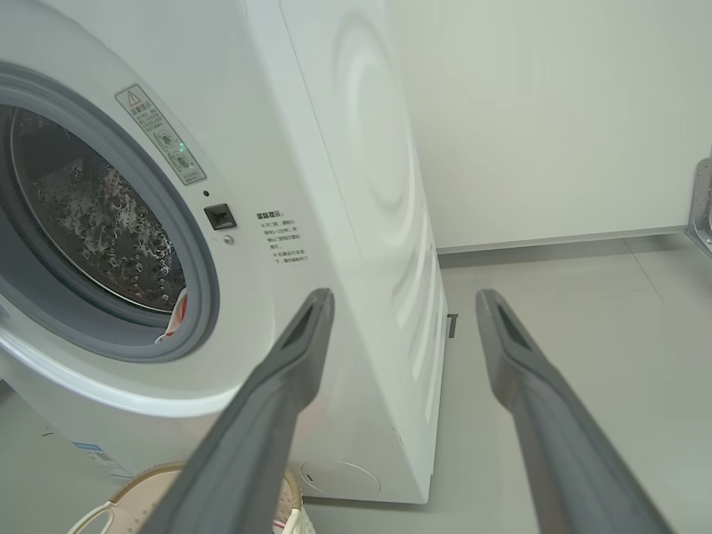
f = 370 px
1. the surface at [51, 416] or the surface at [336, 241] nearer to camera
surface at [336, 241]
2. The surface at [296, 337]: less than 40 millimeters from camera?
no
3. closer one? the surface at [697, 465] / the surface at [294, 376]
surface at [294, 376]
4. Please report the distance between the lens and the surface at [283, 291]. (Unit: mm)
313
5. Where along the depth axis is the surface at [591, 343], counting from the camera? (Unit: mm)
644
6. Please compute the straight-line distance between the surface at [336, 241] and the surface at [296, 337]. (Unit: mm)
206
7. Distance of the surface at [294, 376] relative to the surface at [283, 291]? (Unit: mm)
238
